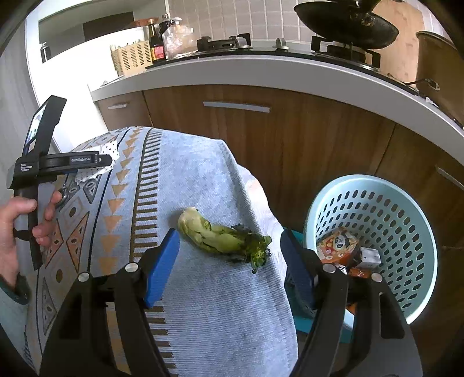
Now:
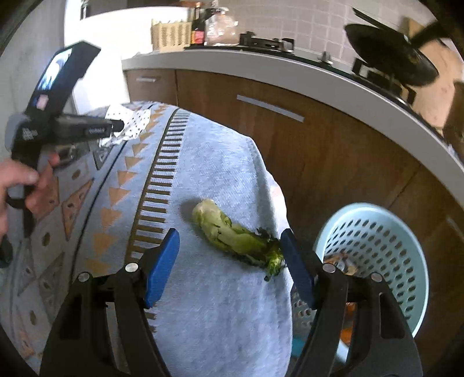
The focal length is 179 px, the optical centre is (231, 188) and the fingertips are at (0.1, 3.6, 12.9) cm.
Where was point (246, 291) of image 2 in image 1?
[239, 281]
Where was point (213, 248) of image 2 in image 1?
[201, 251]
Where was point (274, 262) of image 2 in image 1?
[255, 255]
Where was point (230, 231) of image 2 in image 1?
[211, 234]
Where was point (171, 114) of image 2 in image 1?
[145, 136]
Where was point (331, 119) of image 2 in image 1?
[298, 103]
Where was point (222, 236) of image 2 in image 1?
[206, 239]
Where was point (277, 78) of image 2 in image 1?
[236, 77]
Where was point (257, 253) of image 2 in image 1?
[238, 250]
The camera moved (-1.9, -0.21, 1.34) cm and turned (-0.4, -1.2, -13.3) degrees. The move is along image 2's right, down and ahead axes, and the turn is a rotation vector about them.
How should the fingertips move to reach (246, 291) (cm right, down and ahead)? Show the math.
In image 1: (239, 281)
Lens distortion: too large to triangulate
Depth ~ 11.5 cm
Right of the camera ~ 1.1 cm
Down from the camera ~ 7.5 cm
Offset = (right, down, depth) - fingertips = (1.1, 7.5, 11.5) - (0.1, 3.6, 12.9) = (1.0, 3.9, -1.4) cm
Would closing now pinch that exact spot? no
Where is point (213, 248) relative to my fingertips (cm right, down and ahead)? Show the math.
In image 1: (201, 251)
Lens distortion: small
With the camera's turn undone = (201, 251) rotated by (0.4, 1.2, 13.3) degrees = (191, 241)
Disparity in x = 191 - 213 = -22 px
Pixels from centre = 191 - 231 = -40 px
Depth = (focal length * move right - pixels from centre * move ahead) / disparity = (179 * (-1.9) - (-40) * 1.34) / (-22) = (-340.1 - (-53.6)) / (-22) = -286.5 / (-22) = 13.0 cm
Right of the camera ~ -1.4 cm
Down from the camera ~ 4.5 cm
Offset = (right, down, depth) - fingertips = (-1.4, 4.5, 13.0) - (0.1, 3.6, 12.9) = (-1.5, 0.9, 0.1) cm
Would closing now pinch that exact spot? yes
